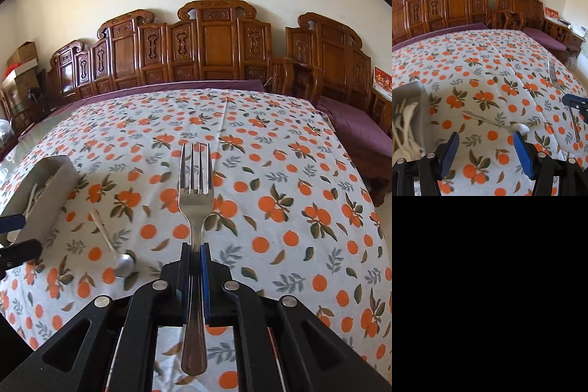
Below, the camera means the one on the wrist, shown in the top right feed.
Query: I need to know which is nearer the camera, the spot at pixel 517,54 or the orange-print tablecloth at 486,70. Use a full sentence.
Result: In this photo, of the spot at pixel 517,54 and the orange-print tablecloth at 486,70, the one closer to the camera is the orange-print tablecloth at 486,70.
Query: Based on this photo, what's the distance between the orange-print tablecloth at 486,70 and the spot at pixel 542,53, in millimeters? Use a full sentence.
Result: Measured point to point, the orange-print tablecloth at 486,70 and the spot at pixel 542,53 are 322 millimeters apart.
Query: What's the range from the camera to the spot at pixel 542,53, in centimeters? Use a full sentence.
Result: The spot at pixel 542,53 lies at roughly 45.9 centimeters from the camera.
